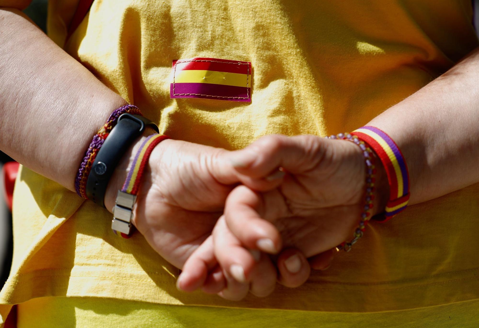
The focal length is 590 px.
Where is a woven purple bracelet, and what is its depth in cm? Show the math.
Position in the image: (96, 147)
Edge pixels: (74, 189), (127, 104)
Span in the image = √((127 − 74)² + (189 − 104)²) = 100 px
Real span ≈ 6.0 cm
Distance = focal length × real span ÷ span in the image = 590 × 6.0 ÷ 100 = 35.4 cm
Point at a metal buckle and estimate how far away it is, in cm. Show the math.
Position in the image: (123, 212)
Edge pixels: (120, 232), (125, 192)
Span in the image = √((125 − 120)² + (232 − 192)²) = 40 px
Real span ≈ 2.4 cm
Distance = focal length × real span ÷ span in the image = 590 × 2.4 ÷ 40 = 35.4 cm
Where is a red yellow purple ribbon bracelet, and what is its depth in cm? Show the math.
Position in the image: (132, 187)
Edge pixels: (115, 233), (151, 134)
Span in the image = √((151 − 115)² + (233 − 134)²) = 105 px
Real span ≈ 6.3 cm
Distance = focal length × real span ÷ span in the image = 590 × 6.3 ÷ 105 = 35.4 cm
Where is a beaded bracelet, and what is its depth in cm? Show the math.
Position in the image: (368, 189)
Edge pixels: (350, 250), (361, 140)
Span in the image = √((361 − 350)² + (250 − 140)²) = 111 px
Real span ≈ 6.5 cm
Distance = focal length × real span ÷ span in the image = 590 × 6.5 ÷ 111 = 34.5 cm
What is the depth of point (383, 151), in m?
0.350
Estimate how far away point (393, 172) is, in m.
0.348
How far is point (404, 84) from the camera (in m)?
0.405
